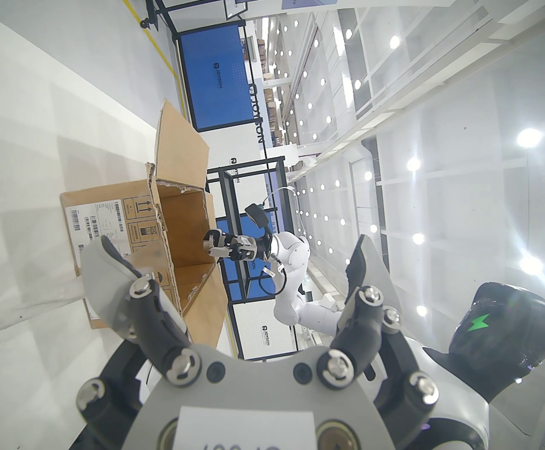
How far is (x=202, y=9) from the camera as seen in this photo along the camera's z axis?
2634 mm

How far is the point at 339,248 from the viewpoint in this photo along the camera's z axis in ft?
20.717

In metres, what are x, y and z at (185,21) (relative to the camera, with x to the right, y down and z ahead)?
(-1.098, -3.037, 2.769)

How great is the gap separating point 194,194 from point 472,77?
5.207 m

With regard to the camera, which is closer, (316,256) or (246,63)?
(246,63)

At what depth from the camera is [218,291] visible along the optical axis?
0.575 meters

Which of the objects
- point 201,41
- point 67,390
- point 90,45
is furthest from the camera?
point 201,41

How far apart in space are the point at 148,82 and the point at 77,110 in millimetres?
2294

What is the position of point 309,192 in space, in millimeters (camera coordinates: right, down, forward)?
(1633, -1213, 6810)

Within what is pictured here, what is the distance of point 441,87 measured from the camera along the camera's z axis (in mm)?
3593

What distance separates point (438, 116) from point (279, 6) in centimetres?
344.8

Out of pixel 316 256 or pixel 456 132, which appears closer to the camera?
pixel 456 132

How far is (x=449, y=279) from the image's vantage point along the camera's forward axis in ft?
12.483

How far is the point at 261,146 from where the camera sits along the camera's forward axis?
10.176ft

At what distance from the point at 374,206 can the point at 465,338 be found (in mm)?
5314

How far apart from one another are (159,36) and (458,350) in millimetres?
3832

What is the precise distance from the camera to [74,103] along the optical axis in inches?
13.83

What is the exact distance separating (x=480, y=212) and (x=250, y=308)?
4.228m

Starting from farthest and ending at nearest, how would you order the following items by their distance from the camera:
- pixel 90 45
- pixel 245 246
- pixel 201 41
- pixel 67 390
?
pixel 201 41, pixel 90 45, pixel 245 246, pixel 67 390

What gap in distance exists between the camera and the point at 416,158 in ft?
13.396

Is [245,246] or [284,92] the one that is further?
[284,92]

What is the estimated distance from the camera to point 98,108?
413 mm

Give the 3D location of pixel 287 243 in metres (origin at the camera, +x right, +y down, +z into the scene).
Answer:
(0.076, 0.042, 0.578)
